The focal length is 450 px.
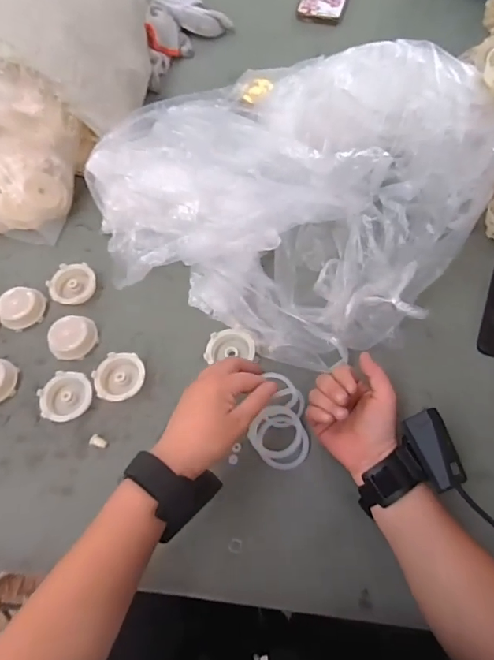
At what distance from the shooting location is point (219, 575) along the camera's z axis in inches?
17.44

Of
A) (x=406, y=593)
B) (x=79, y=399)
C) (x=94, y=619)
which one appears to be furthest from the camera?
(x=79, y=399)

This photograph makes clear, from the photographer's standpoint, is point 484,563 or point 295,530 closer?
point 484,563

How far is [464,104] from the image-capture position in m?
0.506

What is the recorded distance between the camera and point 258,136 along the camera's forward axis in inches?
19.71

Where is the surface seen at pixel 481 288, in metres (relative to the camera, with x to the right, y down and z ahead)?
(0.287, -0.050, 0.512)

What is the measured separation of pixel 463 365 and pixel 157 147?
41.0 cm

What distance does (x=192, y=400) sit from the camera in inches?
16.11

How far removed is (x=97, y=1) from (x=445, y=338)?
639 millimetres

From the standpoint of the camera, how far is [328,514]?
451 mm

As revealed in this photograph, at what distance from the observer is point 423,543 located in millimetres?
378

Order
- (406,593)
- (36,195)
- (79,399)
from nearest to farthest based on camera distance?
(406,593) → (79,399) → (36,195)

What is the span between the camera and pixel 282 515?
1.502 ft

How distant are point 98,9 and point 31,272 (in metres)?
0.365

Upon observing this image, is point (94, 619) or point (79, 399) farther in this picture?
point (79, 399)

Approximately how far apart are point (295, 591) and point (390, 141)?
0.518 metres

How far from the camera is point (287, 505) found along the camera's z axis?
461 mm

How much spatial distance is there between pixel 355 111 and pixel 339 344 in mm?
298

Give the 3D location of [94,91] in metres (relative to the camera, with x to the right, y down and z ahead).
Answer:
(-0.189, -0.305, 0.615)

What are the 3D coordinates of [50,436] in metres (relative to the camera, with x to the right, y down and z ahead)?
(-0.207, 0.117, 0.530)

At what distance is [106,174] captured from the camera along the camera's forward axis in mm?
522

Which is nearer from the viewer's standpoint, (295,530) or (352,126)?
(295,530)

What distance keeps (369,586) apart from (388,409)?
166 millimetres
